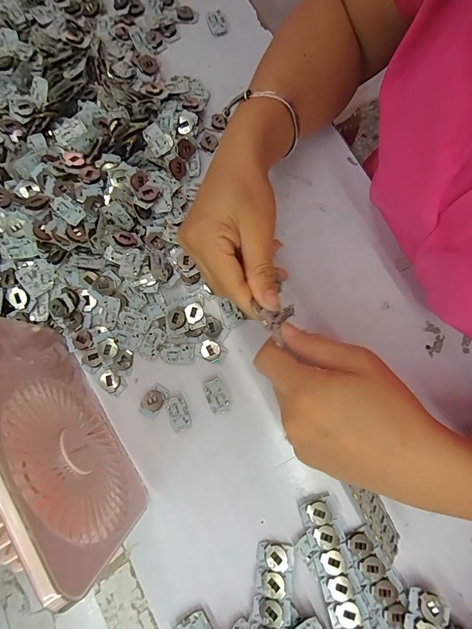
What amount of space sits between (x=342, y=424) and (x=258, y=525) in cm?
15.5

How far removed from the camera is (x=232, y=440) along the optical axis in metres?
0.287

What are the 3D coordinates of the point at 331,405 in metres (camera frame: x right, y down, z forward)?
(0.055, 0.053, 0.184)

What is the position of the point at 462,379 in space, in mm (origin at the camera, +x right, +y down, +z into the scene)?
(208, 60, 293)

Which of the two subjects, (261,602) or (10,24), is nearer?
(261,602)

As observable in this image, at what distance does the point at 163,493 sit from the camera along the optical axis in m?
0.280

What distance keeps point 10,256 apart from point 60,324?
0.077 metres

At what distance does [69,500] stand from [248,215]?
8.82 inches

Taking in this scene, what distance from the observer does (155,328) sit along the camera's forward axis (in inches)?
11.80

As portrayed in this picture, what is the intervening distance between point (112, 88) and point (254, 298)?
10.37 inches

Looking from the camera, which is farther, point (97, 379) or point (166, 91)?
point (166, 91)

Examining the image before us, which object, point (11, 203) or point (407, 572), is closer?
point (407, 572)

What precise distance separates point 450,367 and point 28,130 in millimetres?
469

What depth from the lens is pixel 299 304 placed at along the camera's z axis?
308 millimetres

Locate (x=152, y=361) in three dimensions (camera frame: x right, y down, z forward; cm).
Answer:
(-7.7, 4.4, 29.6)

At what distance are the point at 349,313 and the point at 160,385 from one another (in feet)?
0.624

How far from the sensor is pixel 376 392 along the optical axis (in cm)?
18.3

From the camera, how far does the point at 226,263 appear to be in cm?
22.7

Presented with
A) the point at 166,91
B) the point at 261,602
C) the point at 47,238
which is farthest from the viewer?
the point at 166,91

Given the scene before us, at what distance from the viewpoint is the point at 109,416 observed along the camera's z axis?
0.951 ft

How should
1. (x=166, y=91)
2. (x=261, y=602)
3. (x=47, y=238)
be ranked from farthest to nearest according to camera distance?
(x=166, y=91) → (x=47, y=238) → (x=261, y=602)

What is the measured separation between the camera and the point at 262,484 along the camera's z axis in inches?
11.04

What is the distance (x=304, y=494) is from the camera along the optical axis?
0.277 metres
